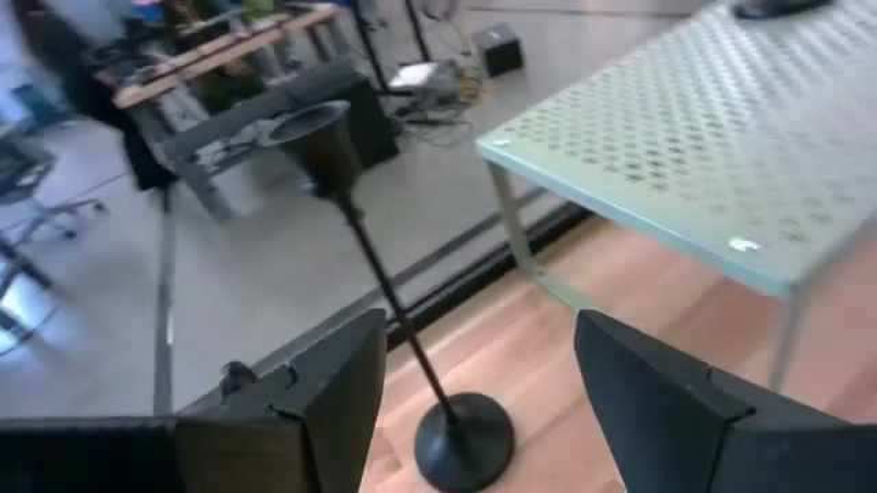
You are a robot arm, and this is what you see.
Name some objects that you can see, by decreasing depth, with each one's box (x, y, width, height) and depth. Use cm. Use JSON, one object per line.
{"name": "office chair", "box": [0, 136, 106, 109], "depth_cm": 314.8}
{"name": "black object", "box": [473, 23, 50, 55], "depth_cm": 307.2}
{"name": "black object", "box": [162, 60, 237, 108], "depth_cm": 255.5}
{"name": "wooden desk", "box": [114, 4, 226, 104], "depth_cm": 225.0}
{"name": "black object", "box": [270, 103, 245, 389], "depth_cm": 28.8}
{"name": "perforated metal table", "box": [477, 0, 400, 389], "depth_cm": 23.0}

